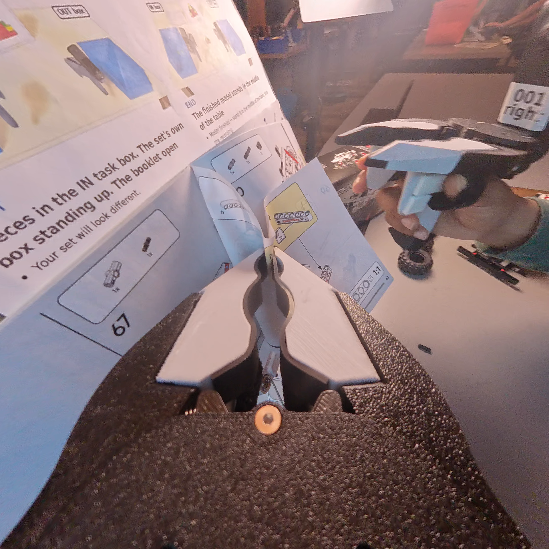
From the camera's viewpoint, the farther of point 34,145 and point 115,192 is point 115,192.
Weighing point 39,324 against point 453,339 for camera distance, the nearer is point 39,324.
The real-world distance between point 453,339 and point 115,192 is approximately 0.436 meters.
